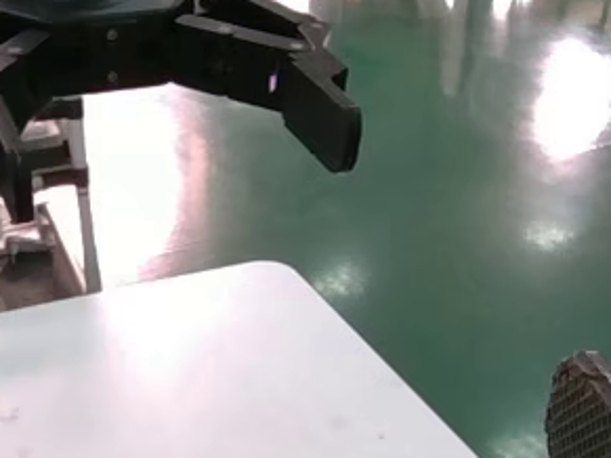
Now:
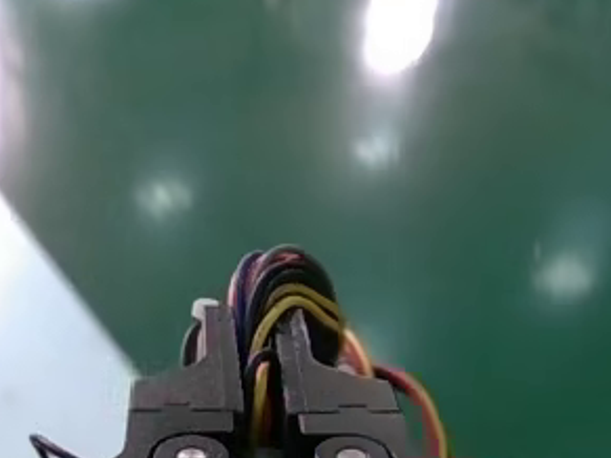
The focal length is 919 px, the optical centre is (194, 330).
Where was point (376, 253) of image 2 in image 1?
[574, 327]
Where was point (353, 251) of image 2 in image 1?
[551, 331]
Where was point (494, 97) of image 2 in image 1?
out of view
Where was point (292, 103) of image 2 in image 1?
[483, 188]
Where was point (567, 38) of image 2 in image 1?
out of view
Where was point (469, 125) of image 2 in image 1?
out of view
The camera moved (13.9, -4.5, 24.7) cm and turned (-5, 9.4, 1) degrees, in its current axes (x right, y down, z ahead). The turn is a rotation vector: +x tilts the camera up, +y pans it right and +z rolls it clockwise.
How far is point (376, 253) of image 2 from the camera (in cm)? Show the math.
Same point in image 1: (574, 327)
Lens distortion: small
Corrected for the turn = (574, 327) rotated by (5, -9.4, -1) degrees = (408, 244)
Shift in x = 408 - 376 = 32 px
Pixels from centre = 408 - 194 = 214 px
Depth = (focal length * move right - pixels from centre * move ahead) / shift = (919 * 13.9 - 214 * 24.7) / 32 = (12774.1 - 5285.8) / 32 = 7488.3 / 32 = 234.0 cm
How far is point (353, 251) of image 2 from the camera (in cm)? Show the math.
Same point in image 1: (551, 331)
Lens distortion: small
Corrected for the turn = (551, 331) rotated by (5, -9.4, -1) degrees = (387, 248)
Shift in x = 387 - 353 = 34 px
Pixels from centre = 387 - 194 = 193 px
Depth = (focal length * move right - pixels from centre * move ahead) / shift = (919 * 13.9 - 193 * 24.7) / 34 = (12774.1 - 4767.1) / 34 = 8007 / 34 = 235.5 cm
